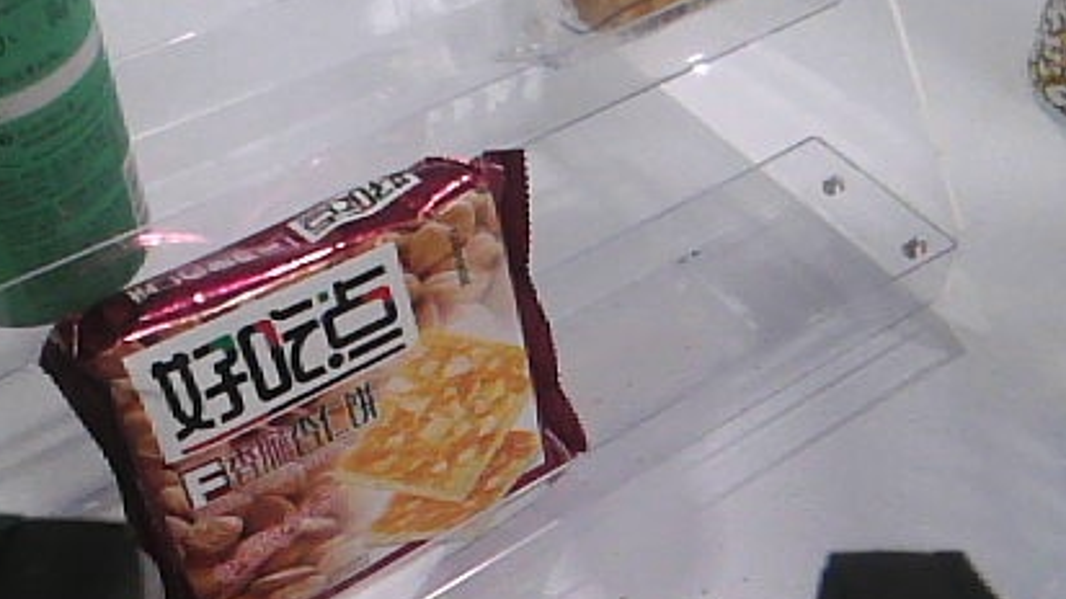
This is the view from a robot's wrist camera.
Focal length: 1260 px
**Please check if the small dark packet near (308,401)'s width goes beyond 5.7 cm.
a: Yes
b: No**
a

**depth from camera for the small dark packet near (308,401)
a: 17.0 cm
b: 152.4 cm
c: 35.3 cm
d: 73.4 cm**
c

